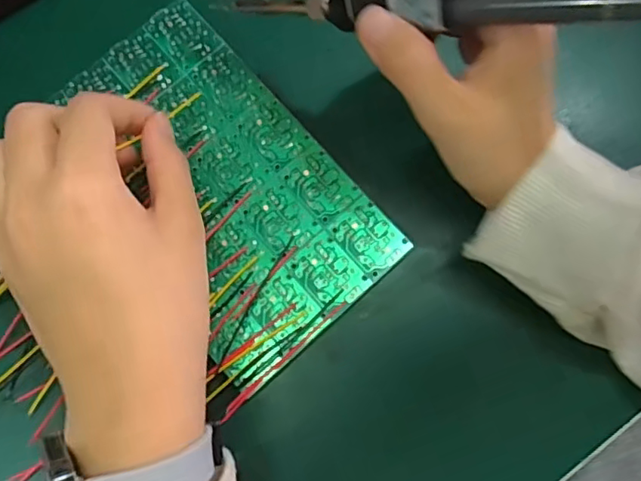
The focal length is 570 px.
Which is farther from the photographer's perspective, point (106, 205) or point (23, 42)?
point (23, 42)

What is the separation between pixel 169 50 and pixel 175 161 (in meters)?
0.079

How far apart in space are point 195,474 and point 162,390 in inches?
1.50

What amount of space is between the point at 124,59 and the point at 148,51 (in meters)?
0.012

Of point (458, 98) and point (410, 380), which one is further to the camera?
point (410, 380)

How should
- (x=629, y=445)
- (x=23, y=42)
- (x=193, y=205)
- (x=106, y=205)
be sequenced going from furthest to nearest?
(x=629, y=445) → (x=23, y=42) → (x=193, y=205) → (x=106, y=205)

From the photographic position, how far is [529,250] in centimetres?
23.9

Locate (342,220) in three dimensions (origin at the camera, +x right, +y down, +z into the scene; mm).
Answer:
(11, -10, 269)

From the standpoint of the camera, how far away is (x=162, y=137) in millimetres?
243

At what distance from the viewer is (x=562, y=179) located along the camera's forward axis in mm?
227

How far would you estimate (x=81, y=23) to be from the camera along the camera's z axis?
33.8 centimetres

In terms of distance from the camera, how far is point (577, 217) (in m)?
0.226

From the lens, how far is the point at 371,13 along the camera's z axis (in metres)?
0.207

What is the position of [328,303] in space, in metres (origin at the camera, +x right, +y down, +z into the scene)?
(0.004, 0.029, 0.263)

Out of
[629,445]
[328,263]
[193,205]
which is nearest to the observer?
[193,205]

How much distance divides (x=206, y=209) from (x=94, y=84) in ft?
0.283

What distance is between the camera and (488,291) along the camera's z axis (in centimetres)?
28.0

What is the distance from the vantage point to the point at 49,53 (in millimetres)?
334

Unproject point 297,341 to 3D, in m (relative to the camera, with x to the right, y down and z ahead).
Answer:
(-0.010, 0.046, 0.261)

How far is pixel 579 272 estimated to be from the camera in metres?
0.235

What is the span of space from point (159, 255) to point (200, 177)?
7.8cm

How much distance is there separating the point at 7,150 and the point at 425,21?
159 mm

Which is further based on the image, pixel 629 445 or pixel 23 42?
pixel 629 445
